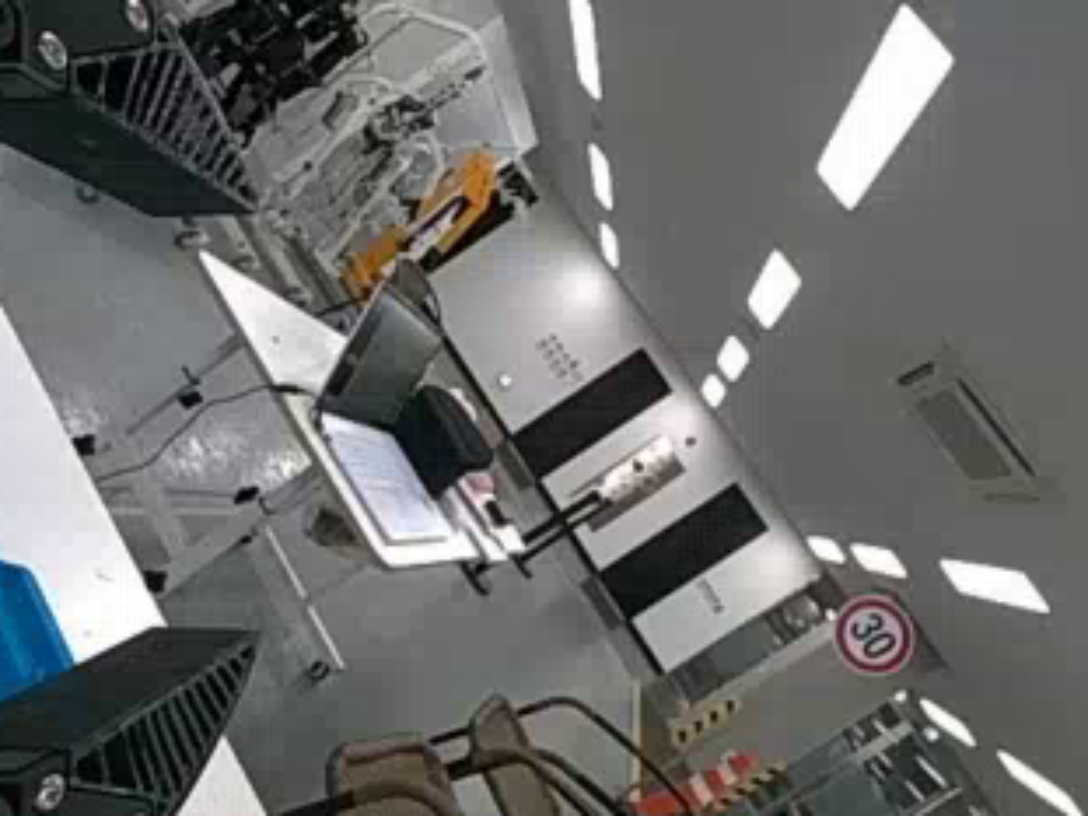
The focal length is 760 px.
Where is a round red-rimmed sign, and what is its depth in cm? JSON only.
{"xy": [872, 625], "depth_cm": 451.2}
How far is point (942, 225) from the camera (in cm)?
316.6
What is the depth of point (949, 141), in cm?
281.3
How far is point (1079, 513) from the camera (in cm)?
351.8
